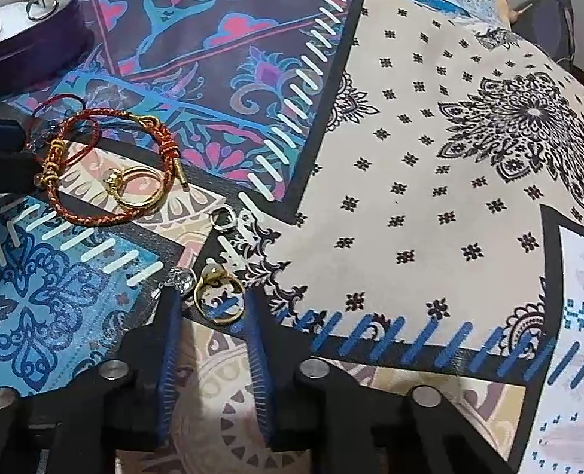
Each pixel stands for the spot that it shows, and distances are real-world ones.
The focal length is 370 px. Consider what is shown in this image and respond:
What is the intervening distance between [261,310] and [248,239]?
39 millimetres

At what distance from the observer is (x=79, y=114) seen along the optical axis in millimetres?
148

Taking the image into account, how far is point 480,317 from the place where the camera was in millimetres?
93

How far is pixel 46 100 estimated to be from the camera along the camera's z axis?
15.1 centimetres

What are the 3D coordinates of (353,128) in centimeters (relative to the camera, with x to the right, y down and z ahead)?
(3.1, -5.0, 16.8)

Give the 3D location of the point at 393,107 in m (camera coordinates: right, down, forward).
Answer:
(0.054, -0.063, 0.175)

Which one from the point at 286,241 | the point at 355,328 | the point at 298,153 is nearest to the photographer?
the point at 355,328

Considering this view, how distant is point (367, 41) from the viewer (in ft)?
0.616

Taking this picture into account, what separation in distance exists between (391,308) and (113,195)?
0.365 feet

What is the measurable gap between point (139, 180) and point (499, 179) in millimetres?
144

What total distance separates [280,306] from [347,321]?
0.024 metres

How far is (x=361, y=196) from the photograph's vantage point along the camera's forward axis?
5.77 inches

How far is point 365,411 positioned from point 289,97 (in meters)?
0.148

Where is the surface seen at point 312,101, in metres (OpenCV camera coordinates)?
(0.012, -0.066, 0.175)

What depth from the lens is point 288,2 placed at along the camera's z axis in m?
0.188

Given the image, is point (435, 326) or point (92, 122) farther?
point (92, 122)

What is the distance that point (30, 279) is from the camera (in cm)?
11.2

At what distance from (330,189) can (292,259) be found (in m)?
0.036

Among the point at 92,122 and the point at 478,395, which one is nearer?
the point at 478,395

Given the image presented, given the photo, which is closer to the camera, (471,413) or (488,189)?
(471,413)

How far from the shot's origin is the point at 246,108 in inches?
6.65

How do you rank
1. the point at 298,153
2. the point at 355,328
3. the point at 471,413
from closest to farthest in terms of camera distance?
the point at 471,413
the point at 355,328
the point at 298,153

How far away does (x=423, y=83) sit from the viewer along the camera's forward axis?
7.16 inches
